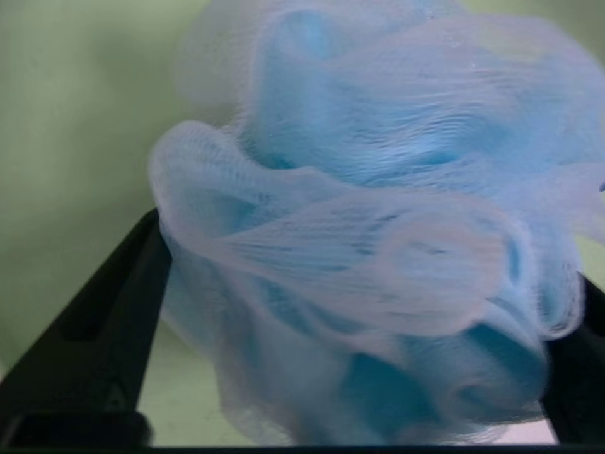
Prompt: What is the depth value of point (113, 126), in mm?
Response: 151 millimeters

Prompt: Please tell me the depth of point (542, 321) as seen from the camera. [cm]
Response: 8 centimeters

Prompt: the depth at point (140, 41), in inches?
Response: 6 inches

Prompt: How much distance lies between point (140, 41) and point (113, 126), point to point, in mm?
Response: 33 millimeters

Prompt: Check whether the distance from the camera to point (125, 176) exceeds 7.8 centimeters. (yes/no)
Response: yes

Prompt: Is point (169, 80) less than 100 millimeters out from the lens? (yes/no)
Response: no

